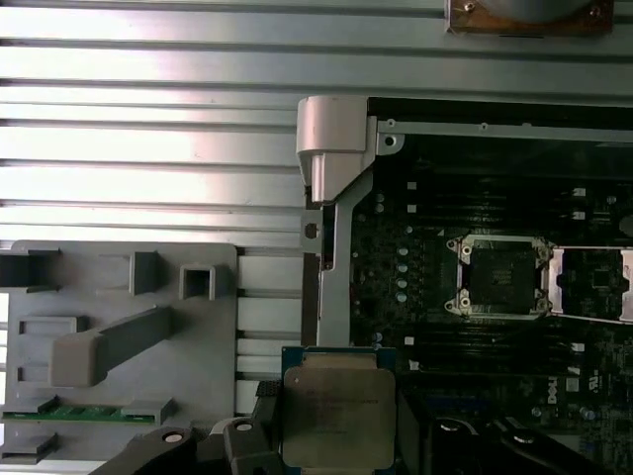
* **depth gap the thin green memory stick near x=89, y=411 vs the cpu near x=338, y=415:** 20.8 cm
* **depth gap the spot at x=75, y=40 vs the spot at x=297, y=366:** 23.6 cm
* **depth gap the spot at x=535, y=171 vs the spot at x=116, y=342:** 6.1 cm
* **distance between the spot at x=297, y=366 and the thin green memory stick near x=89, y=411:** 30.6 cm
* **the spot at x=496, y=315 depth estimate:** 35.2 cm
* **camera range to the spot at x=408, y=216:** 35.2 cm
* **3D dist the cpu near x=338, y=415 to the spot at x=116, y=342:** 18.6 cm
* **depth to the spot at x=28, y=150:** 38.3 cm
